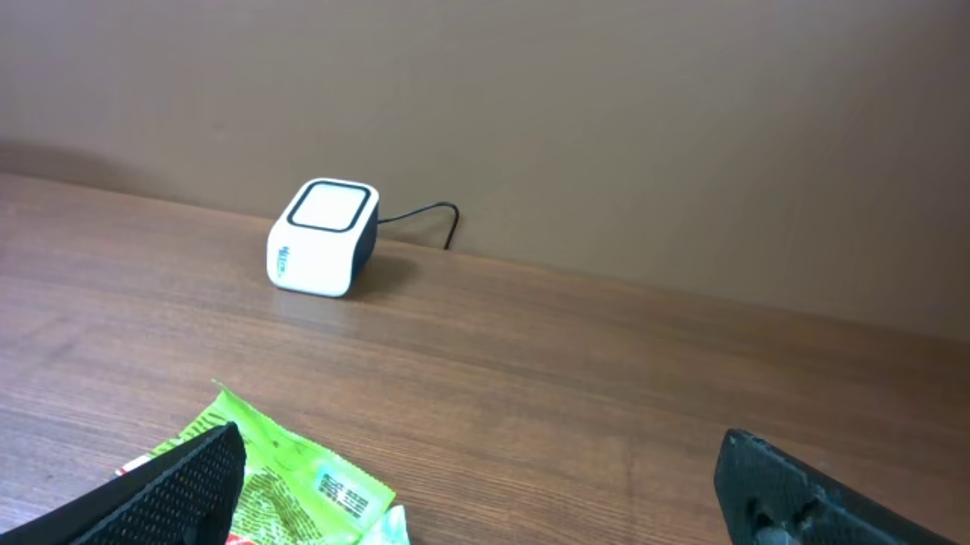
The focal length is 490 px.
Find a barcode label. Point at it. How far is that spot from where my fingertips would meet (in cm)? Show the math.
Where the fingertips would meet: pixel (479, 451), depth: about 9.5 cm
Barcode label: pixel (335, 486), depth: about 26.5 cm
Forward = object depth - fingertip depth = 26.5 - 9.5 = 17.0 cm
Right of the fingertips: about -7.8 cm
Down from the fingertips: about 8.2 cm
Distance = sqrt(forward^2 + right^2 + down^2) = sqrt(17.0^2 + (-7.8)^2 + 8.2^2) = 20.4 cm
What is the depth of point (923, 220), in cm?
53.5
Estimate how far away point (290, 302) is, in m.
0.484
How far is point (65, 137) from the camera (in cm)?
67.7
